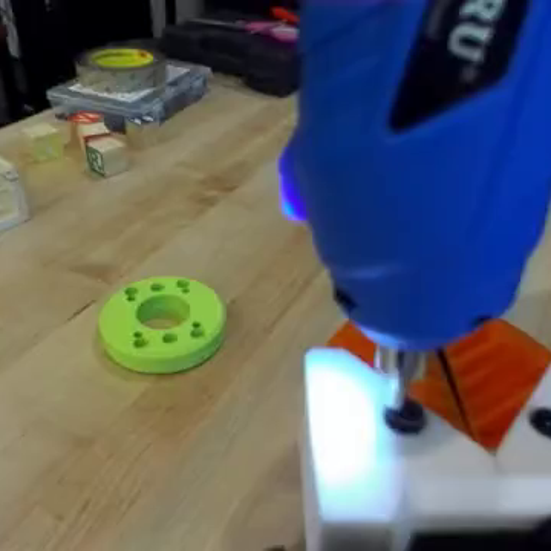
A grasp on the lime-green disc requires a jaw opening of about 0.086 m.
The camera is separated from the lime-green disc by 0.416 m.
